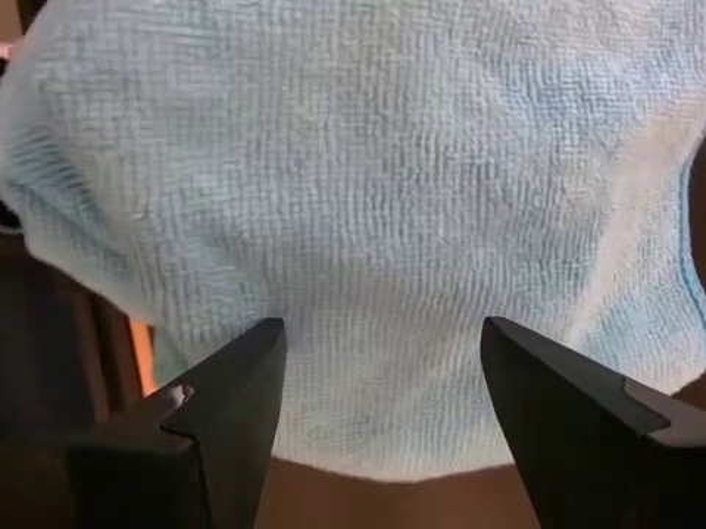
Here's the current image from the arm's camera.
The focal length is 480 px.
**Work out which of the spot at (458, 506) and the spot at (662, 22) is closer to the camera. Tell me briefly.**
That would be the spot at (662, 22).

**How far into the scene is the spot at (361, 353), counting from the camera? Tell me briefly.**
The spot at (361, 353) sits about 4.2 inches away.

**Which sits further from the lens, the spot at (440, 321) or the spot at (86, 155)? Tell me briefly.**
The spot at (440, 321) is further.

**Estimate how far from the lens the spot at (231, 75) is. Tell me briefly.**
3.5 inches, roughly.

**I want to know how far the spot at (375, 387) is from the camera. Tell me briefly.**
That's 4.4 inches.

